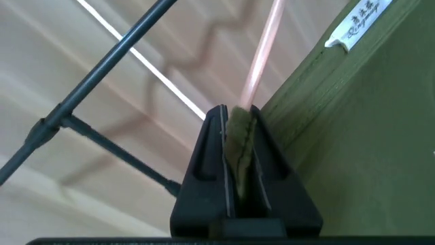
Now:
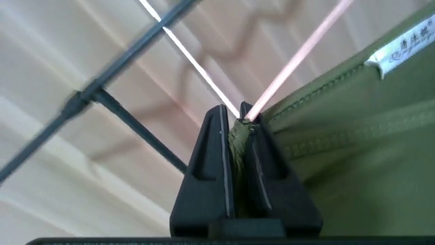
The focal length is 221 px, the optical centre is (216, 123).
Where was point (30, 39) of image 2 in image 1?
out of view
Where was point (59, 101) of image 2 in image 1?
[19, 129]
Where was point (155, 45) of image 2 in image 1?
[118, 63]
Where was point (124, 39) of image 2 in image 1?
[84, 58]
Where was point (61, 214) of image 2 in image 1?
out of view
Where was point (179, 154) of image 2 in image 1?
[154, 166]
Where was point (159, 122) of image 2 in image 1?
[131, 137]
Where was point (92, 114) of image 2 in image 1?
[59, 138]
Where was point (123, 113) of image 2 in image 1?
[92, 133]
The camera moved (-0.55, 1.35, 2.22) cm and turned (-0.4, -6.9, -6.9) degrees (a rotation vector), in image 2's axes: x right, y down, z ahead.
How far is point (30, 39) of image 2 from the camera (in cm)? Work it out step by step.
In image 1: out of view, so can't triangulate
Depth by eye ≈ 50.0 cm
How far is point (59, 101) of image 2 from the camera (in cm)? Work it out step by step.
In image 1: (19, 129)
Lens distortion: small
With the camera's turn undone = (19, 129) rotated by (0.4, 6.9, 6.9) degrees = (63, 107)
Parallax in y = 107 − 101 = 6 px, too small to triangulate
Depth by eye ≈ 56.4 cm
